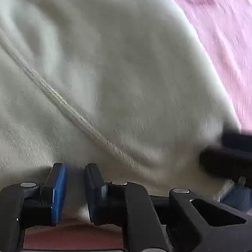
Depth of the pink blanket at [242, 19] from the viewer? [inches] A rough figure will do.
around 12 in
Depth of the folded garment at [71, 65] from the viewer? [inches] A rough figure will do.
around 7 in
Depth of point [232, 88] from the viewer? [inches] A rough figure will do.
around 10 in
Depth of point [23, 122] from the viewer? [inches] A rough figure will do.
around 6 in
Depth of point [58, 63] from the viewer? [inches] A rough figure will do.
around 7 in
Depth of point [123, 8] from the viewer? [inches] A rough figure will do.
around 8 in
